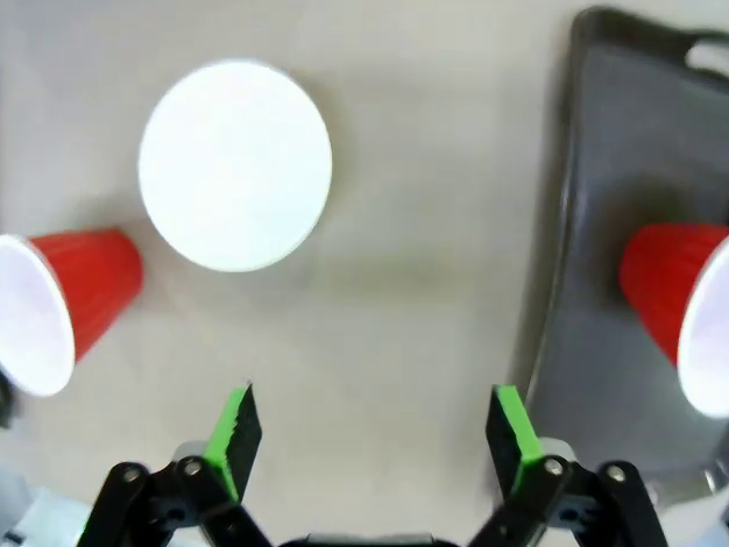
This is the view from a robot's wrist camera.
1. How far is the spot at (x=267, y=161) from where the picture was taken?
21.9 cm
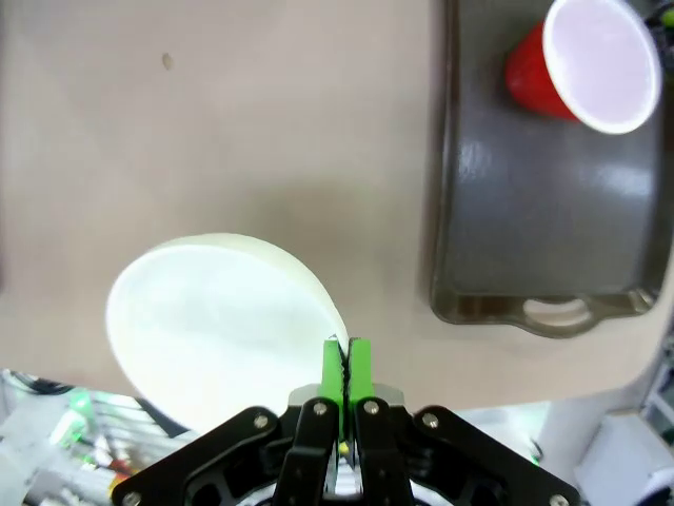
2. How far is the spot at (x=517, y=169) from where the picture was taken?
30.9 cm
